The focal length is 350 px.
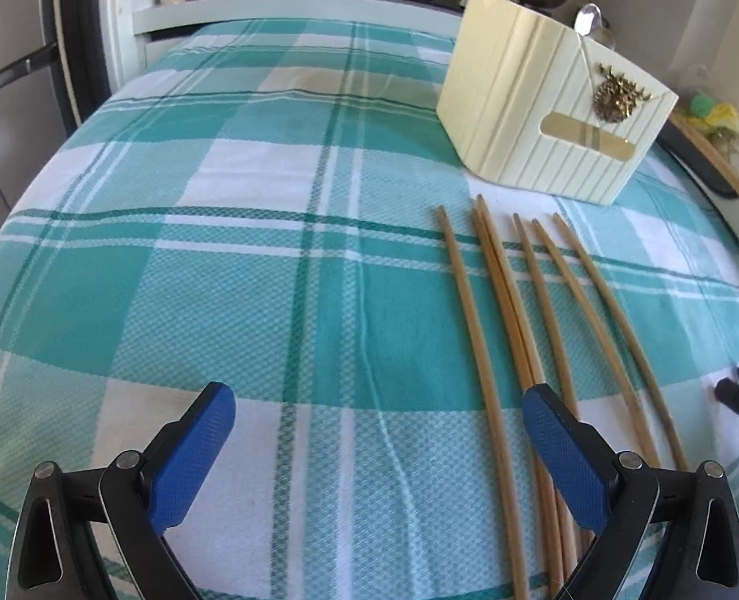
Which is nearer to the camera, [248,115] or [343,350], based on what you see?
[343,350]

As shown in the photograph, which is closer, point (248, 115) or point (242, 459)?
point (242, 459)

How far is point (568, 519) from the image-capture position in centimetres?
10.4

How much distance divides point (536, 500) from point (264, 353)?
0.126 meters

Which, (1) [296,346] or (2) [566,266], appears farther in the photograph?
(2) [566,266]

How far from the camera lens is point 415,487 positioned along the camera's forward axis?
0.365ft

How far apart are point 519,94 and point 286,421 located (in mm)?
212

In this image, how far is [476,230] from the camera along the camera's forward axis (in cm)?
19.0

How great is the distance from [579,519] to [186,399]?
135mm

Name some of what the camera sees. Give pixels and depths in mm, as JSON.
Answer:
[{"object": "cream ribbed utensil holder", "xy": [547, 119], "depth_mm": 178}]

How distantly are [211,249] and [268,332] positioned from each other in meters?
0.055

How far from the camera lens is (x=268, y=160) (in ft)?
0.661

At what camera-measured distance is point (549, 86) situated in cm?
15.7

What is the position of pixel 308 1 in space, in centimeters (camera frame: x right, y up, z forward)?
(-10.8, 50.4, 41.6)

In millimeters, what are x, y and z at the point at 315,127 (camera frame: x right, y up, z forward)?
(-41, 127, 231)

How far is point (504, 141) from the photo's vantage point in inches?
7.70

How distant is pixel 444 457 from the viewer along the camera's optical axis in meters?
0.119

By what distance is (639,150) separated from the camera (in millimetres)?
190
